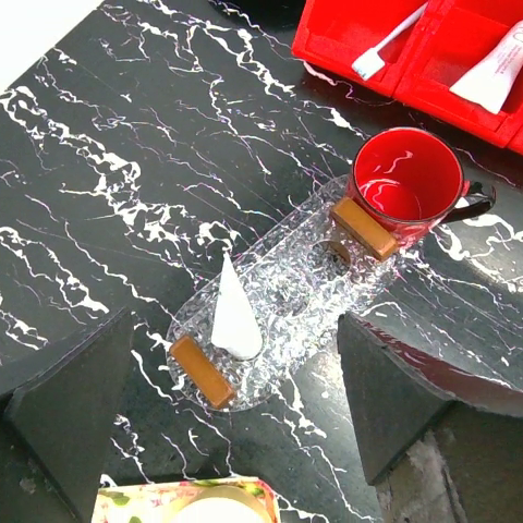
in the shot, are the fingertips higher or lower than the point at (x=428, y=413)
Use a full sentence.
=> In the shot, the fingertips appear higher than the point at (x=428, y=413).
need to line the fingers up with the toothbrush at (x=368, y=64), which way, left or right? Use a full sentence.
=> To line up with the toothbrush at (x=368, y=64), the gripper must shift right.
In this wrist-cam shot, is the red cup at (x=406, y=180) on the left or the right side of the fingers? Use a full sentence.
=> With respect to the fingers, the red cup at (x=406, y=180) is located on the right.
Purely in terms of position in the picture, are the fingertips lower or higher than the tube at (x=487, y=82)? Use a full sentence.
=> In the picture, the fingertips appear lower than the tube at (x=487, y=82).
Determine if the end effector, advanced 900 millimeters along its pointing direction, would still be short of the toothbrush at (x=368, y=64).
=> no
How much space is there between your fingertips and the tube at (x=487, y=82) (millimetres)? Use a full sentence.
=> The straight-line distance between the gripper tips and the tube at (x=487, y=82) is 405 millimeters.
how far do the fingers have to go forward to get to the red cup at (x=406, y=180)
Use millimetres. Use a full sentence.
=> The approach depth from the fingertips to the red cup at (x=406, y=180) is about 245 millimeters.
